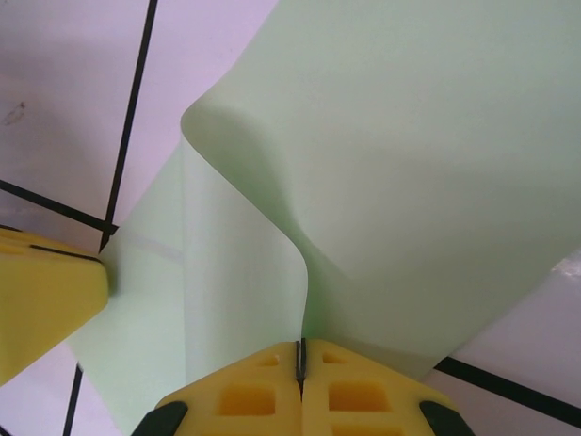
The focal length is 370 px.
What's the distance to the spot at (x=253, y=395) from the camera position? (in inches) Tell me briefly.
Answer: 2.7 inches or so.
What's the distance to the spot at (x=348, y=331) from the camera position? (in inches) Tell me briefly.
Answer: 3.7 inches or so.
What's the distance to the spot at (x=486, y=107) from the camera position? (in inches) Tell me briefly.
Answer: 3.2 inches or so.
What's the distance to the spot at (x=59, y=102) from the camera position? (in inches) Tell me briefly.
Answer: 5.7 inches or so.
